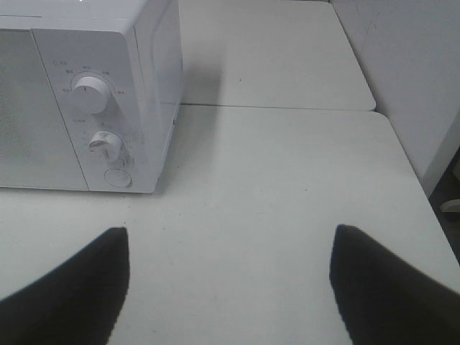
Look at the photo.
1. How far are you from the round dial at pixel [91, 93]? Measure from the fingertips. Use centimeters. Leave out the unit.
31.1
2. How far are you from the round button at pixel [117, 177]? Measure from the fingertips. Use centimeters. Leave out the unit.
40.0
